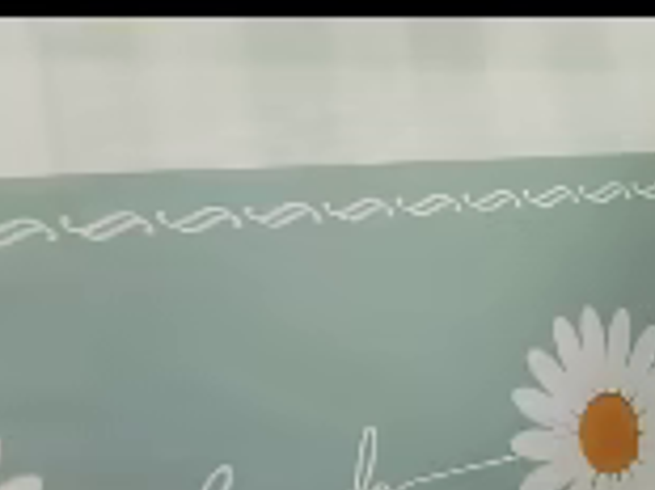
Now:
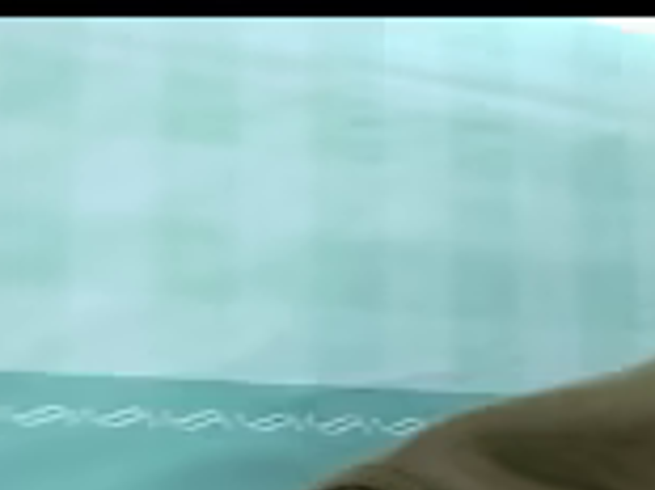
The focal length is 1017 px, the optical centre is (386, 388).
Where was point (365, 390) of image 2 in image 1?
[122, 169]
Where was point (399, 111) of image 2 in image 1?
out of view
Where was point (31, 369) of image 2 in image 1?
out of view
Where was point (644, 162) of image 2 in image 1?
out of view
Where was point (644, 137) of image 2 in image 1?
out of view
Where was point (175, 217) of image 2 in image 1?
out of view
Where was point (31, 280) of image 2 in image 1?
out of view
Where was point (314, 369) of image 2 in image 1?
[42, 145]
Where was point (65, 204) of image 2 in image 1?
out of view
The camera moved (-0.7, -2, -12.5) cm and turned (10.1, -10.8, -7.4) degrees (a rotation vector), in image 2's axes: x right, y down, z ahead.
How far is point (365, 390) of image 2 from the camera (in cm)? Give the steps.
In image 1: (122, 169)
Lens distortion: small
Without the rotation = (122, 169) rotated by (-10.1, 10.8, 7.4) degrees = (340, 337)
Shift in y = 337 − 390 = -53 px
Pixels from centre = 337 − 388 = -51 px
Depth = (focal length × move down − pixels from centre × move ahead) ÷ shift = (1017 × (-2) − (-51) × (-12.5)) ÷ (-53) = (-2034 − 637.5) ÷ (-53) = -2671.5 ÷ (-53) = 50.4 cm
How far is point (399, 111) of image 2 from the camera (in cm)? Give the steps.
In image 1: out of view, so can't triangulate
Depth ≈ 54.5 cm
